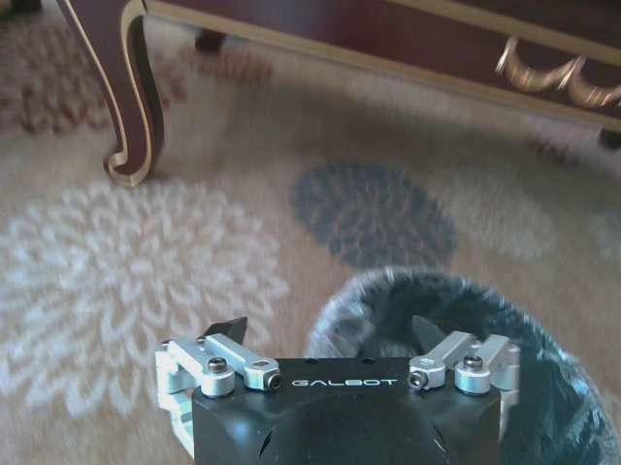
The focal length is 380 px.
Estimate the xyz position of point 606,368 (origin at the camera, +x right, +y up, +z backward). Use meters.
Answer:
(0.514, -0.228, -0.661)

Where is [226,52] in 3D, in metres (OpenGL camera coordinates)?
(-0.282, 0.612, -1.254)

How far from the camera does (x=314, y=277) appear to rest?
65.3 cm

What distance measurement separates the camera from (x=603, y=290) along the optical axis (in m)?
0.82

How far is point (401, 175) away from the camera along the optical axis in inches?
37.77

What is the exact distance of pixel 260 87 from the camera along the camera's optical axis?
1.13 meters

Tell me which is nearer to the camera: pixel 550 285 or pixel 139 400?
pixel 139 400

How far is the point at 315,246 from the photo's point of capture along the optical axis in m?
0.71

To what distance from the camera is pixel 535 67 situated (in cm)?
56.0

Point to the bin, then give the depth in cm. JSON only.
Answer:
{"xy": [465, 320], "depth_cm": 35.4}

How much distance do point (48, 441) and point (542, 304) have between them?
2.655 ft

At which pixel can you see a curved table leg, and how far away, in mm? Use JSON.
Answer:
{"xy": [131, 97], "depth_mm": 594}

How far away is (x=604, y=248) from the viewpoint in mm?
941

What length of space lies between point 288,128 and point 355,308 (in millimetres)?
780

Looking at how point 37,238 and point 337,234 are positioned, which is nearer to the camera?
point 37,238

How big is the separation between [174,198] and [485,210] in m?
0.72

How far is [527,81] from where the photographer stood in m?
0.58

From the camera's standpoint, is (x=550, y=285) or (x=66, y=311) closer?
(x=66, y=311)

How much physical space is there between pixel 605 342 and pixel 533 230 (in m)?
0.31
